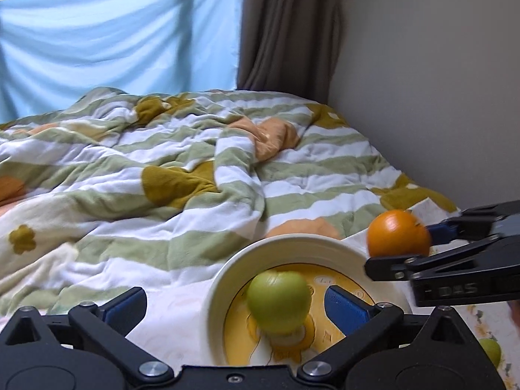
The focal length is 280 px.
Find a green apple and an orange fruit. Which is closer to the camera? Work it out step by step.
Green apple: at (279, 297), depth ≈ 20.6 cm
Orange fruit: at (397, 232), depth ≈ 18.1 cm
Comparison: 18.1 < 20.6
Closer: orange fruit
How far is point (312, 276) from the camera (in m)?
0.270
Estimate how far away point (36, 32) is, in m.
0.728
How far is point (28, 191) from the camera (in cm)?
55.1
